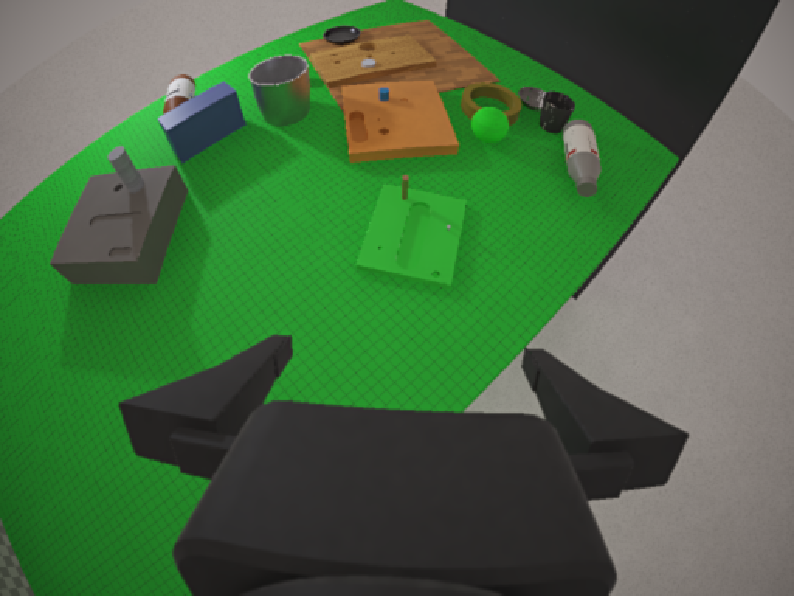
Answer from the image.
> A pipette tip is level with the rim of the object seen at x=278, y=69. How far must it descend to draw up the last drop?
roughly 8.3 cm
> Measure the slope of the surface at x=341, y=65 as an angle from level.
roughly 0 degrees
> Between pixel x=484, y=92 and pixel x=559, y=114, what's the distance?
roughly 14.4 cm
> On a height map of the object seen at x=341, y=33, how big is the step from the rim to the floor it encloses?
roughly 1.1 cm
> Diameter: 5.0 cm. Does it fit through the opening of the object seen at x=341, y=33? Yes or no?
yes
